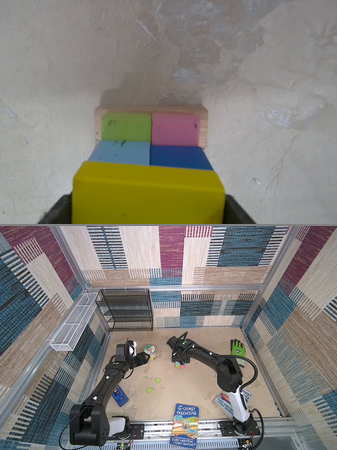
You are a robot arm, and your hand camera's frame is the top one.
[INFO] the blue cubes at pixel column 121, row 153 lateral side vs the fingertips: left
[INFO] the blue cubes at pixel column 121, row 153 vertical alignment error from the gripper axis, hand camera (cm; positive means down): -0.9
